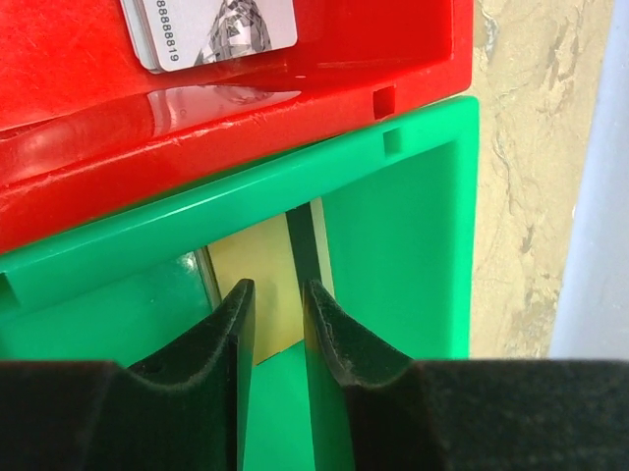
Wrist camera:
Measured from the camera, the yellow card at pixel column 267, row 265 is 18.5 cm away.
Checking the grey card at pixel column 212, row 29 against the spot at pixel column 185, row 123, the one with less depth is the spot at pixel column 185, row 123.
Of the pair the spot at pixel column 121, row 73 and the spot at pixel column 501, row 160, the one farther out is the spot at pixel column 501, row 160.
The camera sees the spot at pixel column 32, row 253 at a depth of 6.5 cm.
The scene depth at the spot at pixel column 57, row 355 is 14.5 cm.
Measured point to point, the grey card at pixel column 212, row 29 and the spot at pixel column 255, row 271 are 9.4 cm apart.
Judging by eye, the spot at pixel column 65, row 332 is 14.5 cm from the camera.
